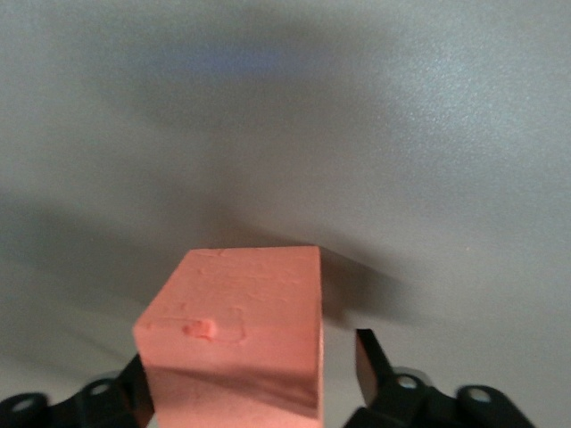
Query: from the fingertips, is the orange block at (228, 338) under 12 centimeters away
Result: Yes.
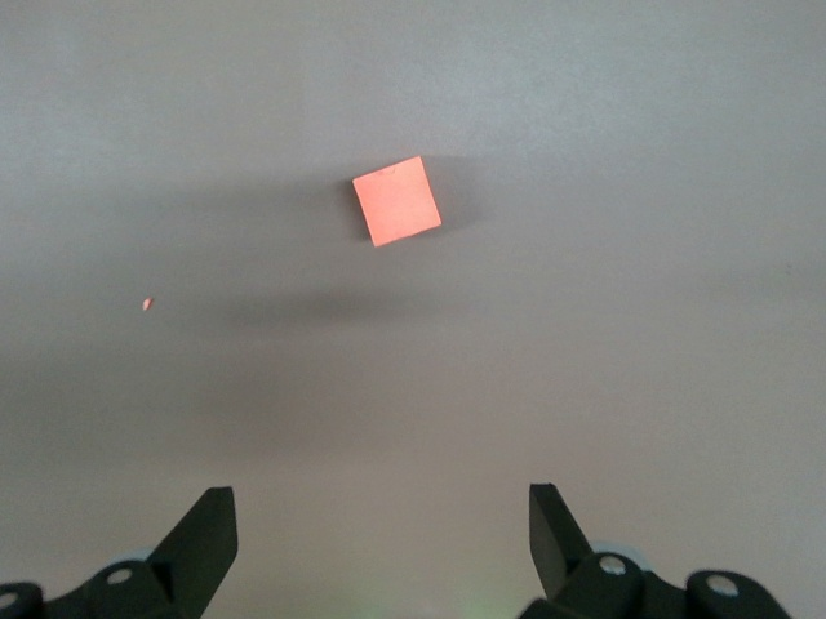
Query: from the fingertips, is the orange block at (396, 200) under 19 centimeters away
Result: No.
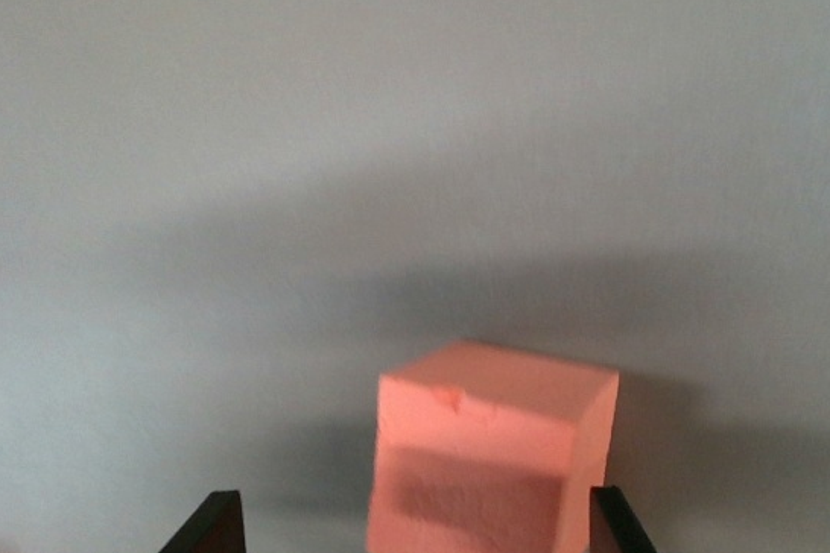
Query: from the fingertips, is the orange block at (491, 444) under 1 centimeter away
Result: No.
